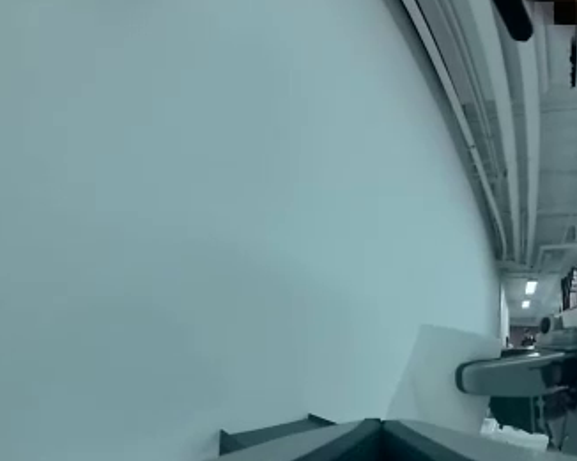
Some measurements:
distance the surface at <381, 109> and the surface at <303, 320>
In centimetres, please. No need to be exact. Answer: 65
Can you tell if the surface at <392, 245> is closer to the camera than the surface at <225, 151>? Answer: no
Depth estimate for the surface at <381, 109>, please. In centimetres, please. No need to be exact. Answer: 75
